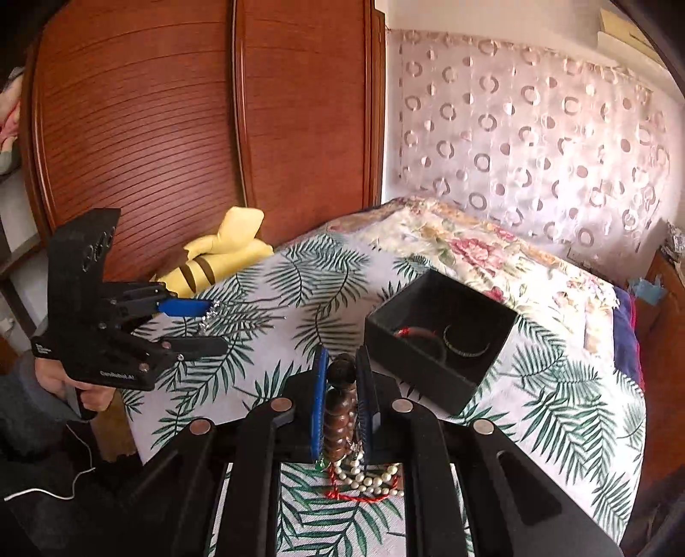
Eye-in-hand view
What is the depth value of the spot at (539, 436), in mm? Maybe 184 mm.
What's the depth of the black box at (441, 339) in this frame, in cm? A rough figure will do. The depth is 30 cm.
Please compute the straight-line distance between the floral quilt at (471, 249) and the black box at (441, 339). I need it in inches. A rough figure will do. About 37 in, straight-line.
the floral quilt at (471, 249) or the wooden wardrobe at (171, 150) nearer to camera Looks like the wooden wardrobe.
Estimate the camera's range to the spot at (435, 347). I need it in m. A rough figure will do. I'd estimate 0.29 m.
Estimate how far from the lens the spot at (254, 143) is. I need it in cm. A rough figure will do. Depth: 81 cm.
